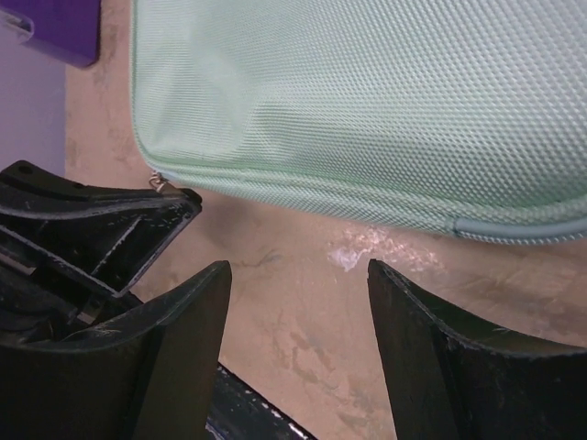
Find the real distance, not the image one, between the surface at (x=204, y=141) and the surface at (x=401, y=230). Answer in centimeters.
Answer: 11.8 cm.
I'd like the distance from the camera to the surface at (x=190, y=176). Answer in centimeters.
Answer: 19.1 cm.
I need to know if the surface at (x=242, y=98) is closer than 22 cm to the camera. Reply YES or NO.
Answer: YES.
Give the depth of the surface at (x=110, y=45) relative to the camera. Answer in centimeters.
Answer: 43.6 cm.
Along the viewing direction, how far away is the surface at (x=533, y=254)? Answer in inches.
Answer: 6.6 in.
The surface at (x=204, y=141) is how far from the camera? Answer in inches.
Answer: 6.8 in.
